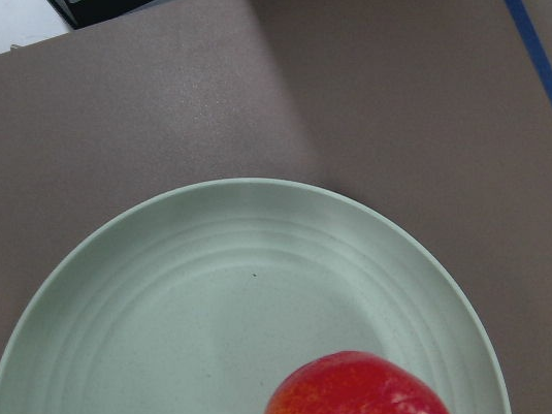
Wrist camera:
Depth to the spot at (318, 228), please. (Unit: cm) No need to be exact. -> 25 cm
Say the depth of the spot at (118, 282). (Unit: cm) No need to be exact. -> 23 cm
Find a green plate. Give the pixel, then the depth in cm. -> (186, 311), 24 cm
